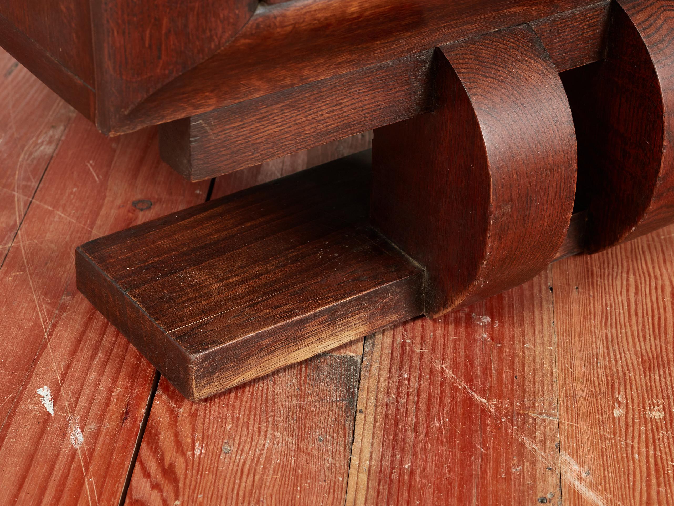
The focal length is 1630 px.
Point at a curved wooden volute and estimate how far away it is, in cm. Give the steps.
Location: (478, 170)
Edges: (442, 312), (518, 29)
Apparent size = sqrt((518 - 442)^2 + (312 - 29)^2) = 293 px
Physical size: about 14.5 cm
Depth = focal length * physical size / apparent size = 1630 * 14.5 / 293 = 80.7 cm
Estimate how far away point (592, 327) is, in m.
0.864
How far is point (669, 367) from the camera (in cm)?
84.0
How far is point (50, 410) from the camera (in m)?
0.792
